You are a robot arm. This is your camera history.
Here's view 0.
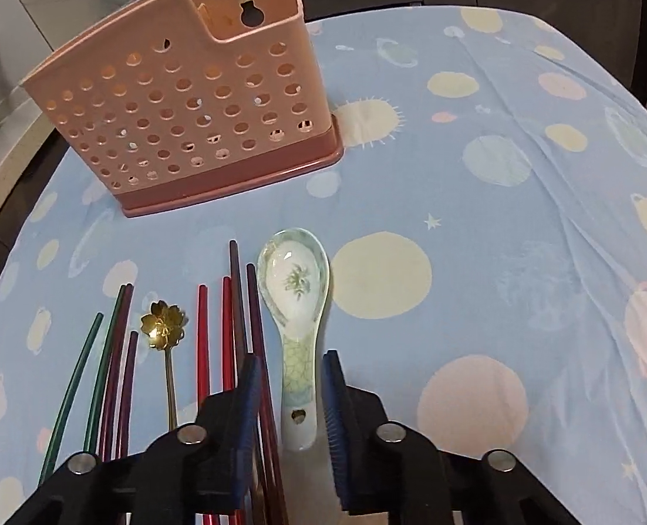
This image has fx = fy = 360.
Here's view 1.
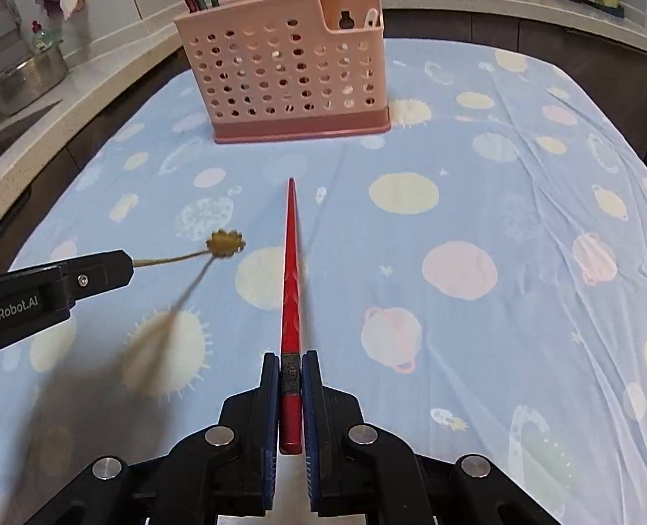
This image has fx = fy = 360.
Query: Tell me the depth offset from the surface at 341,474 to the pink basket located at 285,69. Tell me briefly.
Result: About 225 mm further away.
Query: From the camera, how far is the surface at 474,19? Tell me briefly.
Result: Maybe 642 mm.
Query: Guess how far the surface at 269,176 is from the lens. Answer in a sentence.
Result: That's 307 mm.
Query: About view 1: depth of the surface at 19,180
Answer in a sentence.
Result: That's 358 mm.
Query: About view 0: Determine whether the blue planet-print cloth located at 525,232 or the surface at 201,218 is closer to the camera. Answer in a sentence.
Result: The blue planet-print cloth located at 525,232 sits closer.
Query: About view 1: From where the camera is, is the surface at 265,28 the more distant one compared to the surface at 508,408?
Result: yes
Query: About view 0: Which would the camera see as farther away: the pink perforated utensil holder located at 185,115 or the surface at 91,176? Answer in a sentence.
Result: My answer is the surface at 91,176.
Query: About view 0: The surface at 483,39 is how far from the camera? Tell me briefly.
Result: Somewhere near 309 mm.
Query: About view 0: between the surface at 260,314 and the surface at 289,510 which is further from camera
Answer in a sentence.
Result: The surface at 260,314 is further away.
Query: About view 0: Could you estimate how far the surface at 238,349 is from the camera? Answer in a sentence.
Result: That's 174 mm.
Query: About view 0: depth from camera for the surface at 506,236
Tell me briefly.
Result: Depth: 178 mm.
